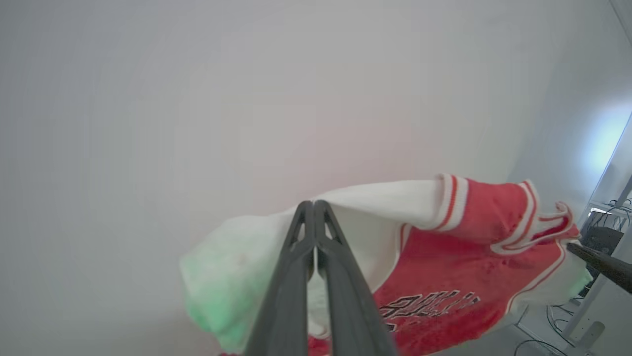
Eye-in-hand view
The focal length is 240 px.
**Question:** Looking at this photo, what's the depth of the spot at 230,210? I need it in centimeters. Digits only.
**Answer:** 29.3

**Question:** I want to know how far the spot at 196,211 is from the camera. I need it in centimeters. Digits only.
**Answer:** 27.6

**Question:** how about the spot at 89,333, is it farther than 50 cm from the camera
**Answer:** No

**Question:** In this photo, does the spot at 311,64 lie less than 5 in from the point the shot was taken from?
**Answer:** No

